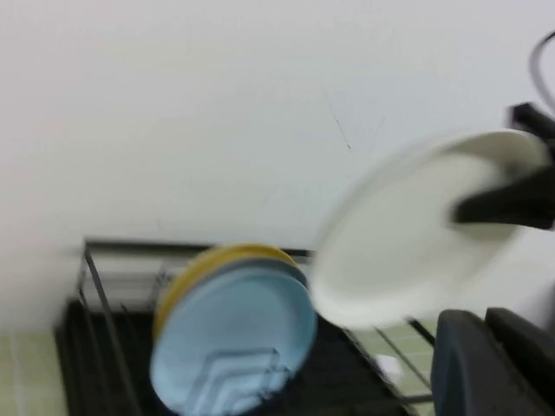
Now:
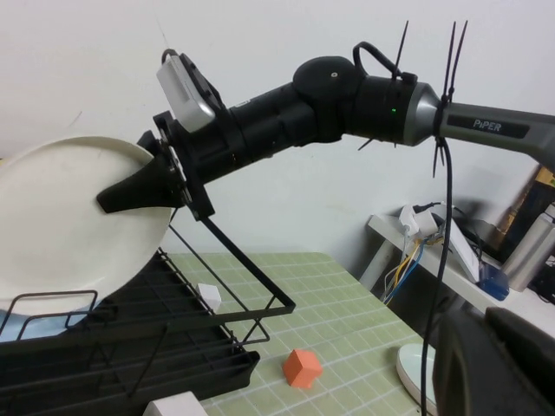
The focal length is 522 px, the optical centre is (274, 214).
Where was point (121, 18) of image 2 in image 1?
[296, 113]
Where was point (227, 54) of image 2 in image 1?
[394, 127]
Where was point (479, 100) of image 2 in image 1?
out of view
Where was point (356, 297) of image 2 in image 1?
hidden
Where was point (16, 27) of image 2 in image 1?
[210, 135]
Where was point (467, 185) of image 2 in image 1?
out of view
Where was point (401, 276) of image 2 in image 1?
out of view
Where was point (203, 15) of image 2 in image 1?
[369, 96]
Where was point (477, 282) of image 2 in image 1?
out of view
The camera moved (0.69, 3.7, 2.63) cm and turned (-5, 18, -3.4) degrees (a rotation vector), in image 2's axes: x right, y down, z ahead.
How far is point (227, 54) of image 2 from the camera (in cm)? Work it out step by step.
Same point in image 1: (394, 127)
Lens distortion: small
With the camera's turn undone = (394, 127) rotated by (5, -18, 3.4) degrees = (235, 84)
Disparity in y = 84 - 54 = 30 px
Pixels from centre = 84 - 214 = -130 px
Depth = (focal length · move down - pixels from centre · move ahead) / disparity = (522 · 3.7 - (-130) · 2.63) / 30 = (1931.4 - (-341.9)) / 30 = 2273.3 / 30 = 75.8 cm
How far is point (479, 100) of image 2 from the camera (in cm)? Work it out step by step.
Same point in image 1: out of view, so can't triangulate
Depth by eye ≈ 133.2 cm
